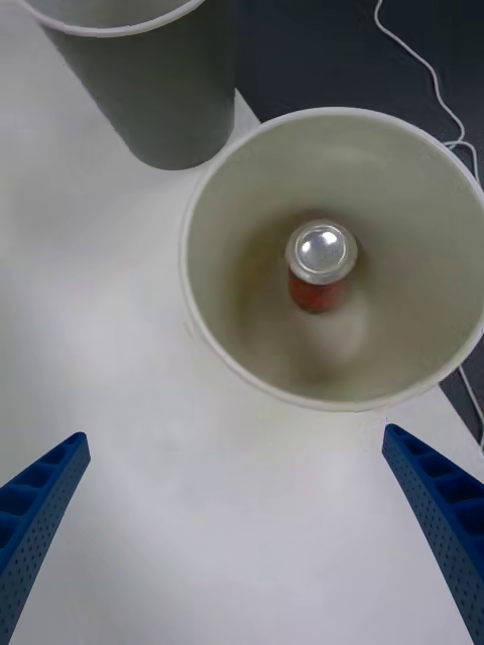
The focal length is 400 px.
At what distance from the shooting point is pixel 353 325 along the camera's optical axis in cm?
45.6

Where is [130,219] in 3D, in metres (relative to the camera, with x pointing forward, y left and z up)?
(0.532, 0.144, 0.143)

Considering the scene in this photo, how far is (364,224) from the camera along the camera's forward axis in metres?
0.36

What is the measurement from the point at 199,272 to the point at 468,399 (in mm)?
819

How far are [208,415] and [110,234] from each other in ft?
0.89

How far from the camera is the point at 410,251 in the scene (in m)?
0.34

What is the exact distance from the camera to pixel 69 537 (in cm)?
45.2

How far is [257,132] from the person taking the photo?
269 millimetres

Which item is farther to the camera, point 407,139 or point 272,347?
point 272,347

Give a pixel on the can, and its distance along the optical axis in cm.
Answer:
(321, 264), 36.8 cm

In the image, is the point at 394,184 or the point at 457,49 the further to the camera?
the point at 457,49

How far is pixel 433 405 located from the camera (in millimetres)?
448

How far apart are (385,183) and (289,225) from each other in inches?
4.07

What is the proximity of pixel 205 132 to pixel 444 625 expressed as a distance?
0.60 metres

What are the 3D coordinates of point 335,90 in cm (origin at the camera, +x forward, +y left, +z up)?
(123.4, -30.6, 74.2)

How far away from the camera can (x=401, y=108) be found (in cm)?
122.1

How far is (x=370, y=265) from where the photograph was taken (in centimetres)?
40.6

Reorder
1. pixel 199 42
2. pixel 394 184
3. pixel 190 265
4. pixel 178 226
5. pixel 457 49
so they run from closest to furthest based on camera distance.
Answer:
pixel 190 265 < pixel 394 184 < pixel 199 42 < pixel 178 226 < pixel 457 49
